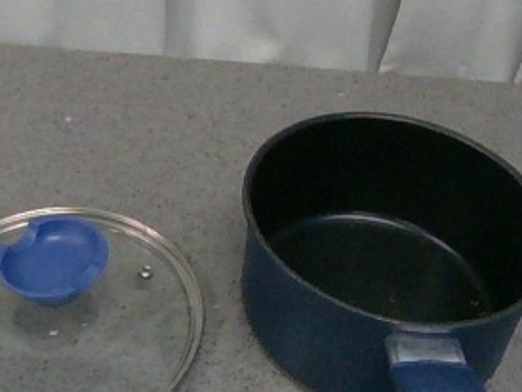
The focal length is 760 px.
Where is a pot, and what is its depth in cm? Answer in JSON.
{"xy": [402, 252], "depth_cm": 49.8}
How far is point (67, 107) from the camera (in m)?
0.63
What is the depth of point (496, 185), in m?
0.45
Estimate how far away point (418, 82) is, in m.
0.69
